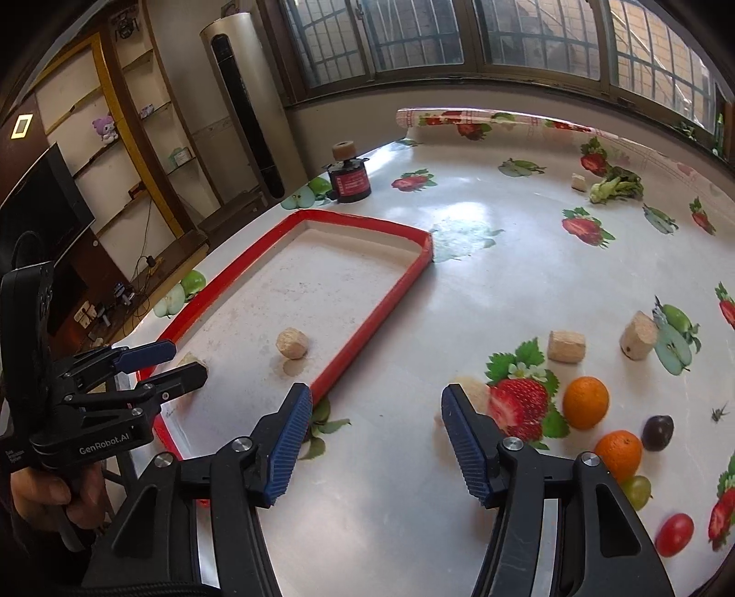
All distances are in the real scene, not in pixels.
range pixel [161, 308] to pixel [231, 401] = 221 mm.
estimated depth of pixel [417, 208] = 351 mm.
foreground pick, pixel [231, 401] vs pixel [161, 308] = Pixel [231, 401].
